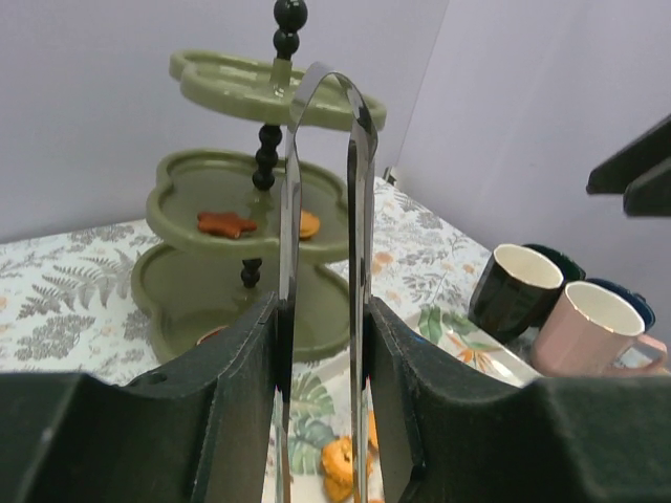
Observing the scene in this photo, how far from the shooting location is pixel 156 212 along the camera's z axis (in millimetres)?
356

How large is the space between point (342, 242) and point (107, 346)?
0.866 feet

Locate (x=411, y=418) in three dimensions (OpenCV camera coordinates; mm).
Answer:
(14, 28, 69)

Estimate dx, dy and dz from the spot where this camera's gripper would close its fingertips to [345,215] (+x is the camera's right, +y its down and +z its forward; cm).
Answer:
(2.1, -6.2, 30.2)

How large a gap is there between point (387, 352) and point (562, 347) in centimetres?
44.8

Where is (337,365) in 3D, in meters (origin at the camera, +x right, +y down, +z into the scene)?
(0.010, 0.117, 0.439)

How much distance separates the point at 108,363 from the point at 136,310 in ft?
0.246

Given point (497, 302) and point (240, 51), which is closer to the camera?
point (497, 302)

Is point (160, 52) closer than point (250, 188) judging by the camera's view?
No

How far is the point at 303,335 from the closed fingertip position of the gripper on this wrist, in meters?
0.336

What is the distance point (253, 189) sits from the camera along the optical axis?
440mm

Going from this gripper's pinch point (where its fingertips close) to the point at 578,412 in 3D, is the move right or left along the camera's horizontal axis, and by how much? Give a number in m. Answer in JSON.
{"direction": "right", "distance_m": 0.021}

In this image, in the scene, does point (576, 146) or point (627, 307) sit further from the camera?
point (576, 146)

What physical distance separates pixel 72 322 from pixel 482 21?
2.544 feet

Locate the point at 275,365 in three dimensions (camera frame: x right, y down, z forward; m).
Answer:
(-0.016, 0.034, 0.128)

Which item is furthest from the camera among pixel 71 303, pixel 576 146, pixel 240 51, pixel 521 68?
pixel 521 68

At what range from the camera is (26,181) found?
0.488 m

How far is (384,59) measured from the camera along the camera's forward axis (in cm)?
73.7

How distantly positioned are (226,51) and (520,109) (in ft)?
1.573

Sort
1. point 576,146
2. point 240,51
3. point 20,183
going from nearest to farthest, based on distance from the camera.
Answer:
point 20,183, point 240,51, point 576,146

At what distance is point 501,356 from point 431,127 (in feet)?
1.694

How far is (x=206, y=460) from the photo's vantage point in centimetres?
6.1

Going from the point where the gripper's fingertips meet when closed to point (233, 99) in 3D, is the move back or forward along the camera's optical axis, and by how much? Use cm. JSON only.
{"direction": "forward", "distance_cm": 14.2}

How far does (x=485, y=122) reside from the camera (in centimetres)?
73.9

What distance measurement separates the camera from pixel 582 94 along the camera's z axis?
608 mm

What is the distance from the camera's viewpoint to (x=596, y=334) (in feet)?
1.396

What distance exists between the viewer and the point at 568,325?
0.445 meters
